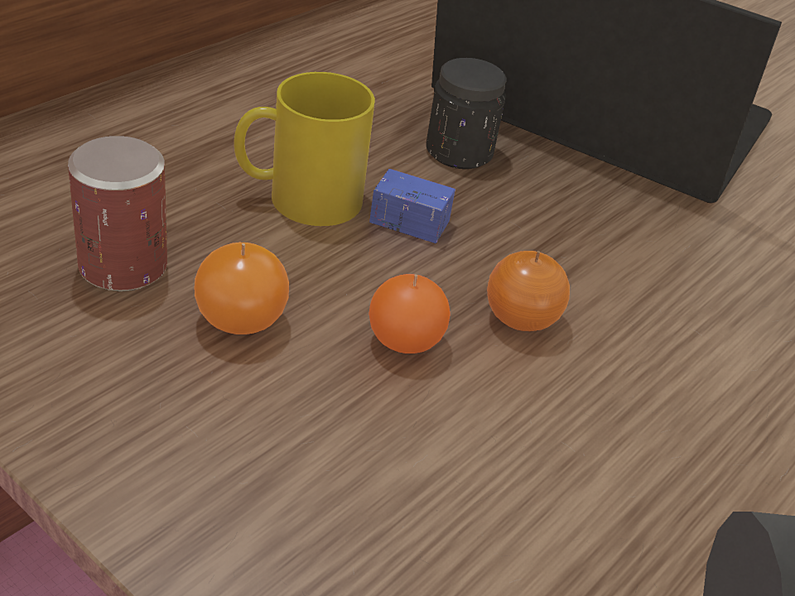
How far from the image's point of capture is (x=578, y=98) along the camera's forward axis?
42.48 inches

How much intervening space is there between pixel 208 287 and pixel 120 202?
0.311 feet

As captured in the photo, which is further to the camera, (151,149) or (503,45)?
(503,45)

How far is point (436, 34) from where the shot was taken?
112.5 centimetres

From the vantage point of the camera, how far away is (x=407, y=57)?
1.245m

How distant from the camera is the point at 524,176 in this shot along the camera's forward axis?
1075mm

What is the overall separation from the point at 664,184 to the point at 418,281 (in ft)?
1.278

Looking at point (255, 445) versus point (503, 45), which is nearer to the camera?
point (255, 445)

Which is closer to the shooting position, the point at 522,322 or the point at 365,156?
the point at 522,322

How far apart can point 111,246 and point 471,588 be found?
390 millimetres

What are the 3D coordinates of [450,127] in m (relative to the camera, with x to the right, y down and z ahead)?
(0.053, -0.170, 1.038)

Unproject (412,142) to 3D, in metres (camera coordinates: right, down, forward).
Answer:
(0.016, -0.165, 1.099)

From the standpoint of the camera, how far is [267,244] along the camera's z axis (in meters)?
0.937

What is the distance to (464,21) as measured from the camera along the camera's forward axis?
1.093m

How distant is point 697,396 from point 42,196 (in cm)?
60.6

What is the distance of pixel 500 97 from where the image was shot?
1035mm

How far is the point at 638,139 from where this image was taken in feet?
3.517
